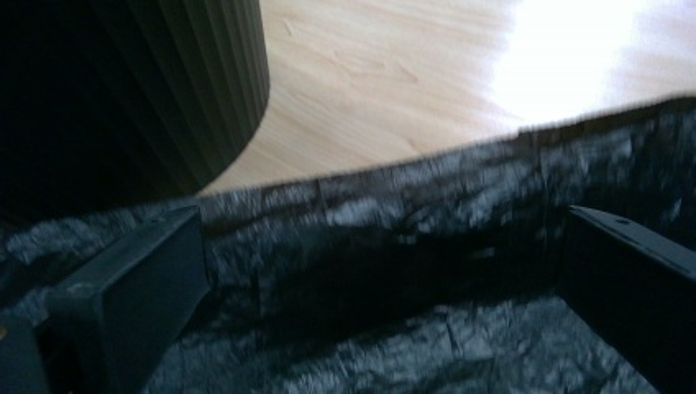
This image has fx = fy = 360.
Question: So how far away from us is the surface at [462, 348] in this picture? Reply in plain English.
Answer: 5.9 inches, roughly.

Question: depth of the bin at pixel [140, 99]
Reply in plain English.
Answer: Around 5.3 inches.

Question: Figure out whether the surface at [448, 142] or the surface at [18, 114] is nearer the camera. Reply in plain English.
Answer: The surface at [18, 114], it seems.

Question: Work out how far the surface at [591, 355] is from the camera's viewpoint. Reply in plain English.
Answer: I'd say 5.8 inches.

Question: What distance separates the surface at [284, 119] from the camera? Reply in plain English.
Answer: Roughly 8.6 inches from the viewpoint.

